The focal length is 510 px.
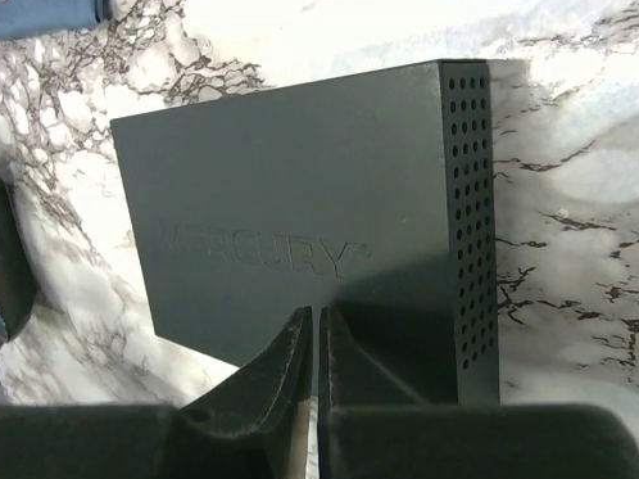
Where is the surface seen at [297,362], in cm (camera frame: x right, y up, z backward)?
(-0.5, -2.5, -10.2)

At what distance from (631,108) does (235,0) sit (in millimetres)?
136

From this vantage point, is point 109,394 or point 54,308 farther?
point 54,308

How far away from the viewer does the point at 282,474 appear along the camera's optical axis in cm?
6.0

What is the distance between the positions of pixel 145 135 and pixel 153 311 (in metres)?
0.082

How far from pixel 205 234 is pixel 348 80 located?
3.36 inches

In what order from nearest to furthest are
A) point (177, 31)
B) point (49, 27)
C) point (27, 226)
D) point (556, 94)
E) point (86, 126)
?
point (556, 94), point (177, 31), point (49, 27), point (86, 126), point (27, 226)

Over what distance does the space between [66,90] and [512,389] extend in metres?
0.282

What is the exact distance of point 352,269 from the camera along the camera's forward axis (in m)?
0.138

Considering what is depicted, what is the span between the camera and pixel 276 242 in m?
0.158

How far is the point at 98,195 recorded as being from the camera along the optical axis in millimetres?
300

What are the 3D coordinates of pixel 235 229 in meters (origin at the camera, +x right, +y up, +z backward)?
(-0.028, 0.003, -0.171)

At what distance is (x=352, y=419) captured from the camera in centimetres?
3.3

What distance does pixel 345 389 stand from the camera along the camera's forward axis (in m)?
0.085

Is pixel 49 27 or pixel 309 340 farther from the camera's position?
pixel 49 27

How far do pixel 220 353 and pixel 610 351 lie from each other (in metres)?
0.138

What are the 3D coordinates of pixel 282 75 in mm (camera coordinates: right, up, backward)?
(-12, 56, -175)

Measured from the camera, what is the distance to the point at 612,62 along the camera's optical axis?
10.7cm

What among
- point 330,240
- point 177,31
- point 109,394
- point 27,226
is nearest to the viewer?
point 330,240

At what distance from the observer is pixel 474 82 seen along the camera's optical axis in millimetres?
118

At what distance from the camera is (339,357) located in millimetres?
102

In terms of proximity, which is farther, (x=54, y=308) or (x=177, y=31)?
(x=54, y=308)
